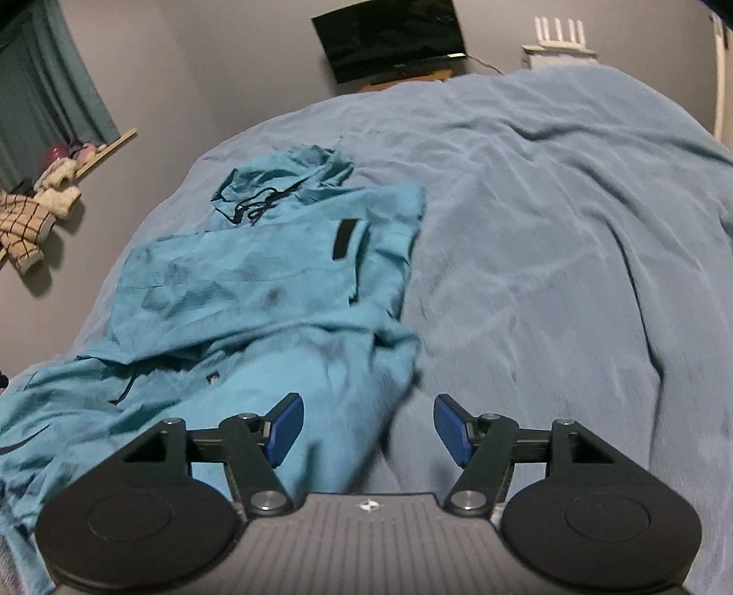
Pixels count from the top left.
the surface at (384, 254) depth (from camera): 0.426 meters
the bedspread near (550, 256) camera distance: 0.355 meters
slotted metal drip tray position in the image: Not found
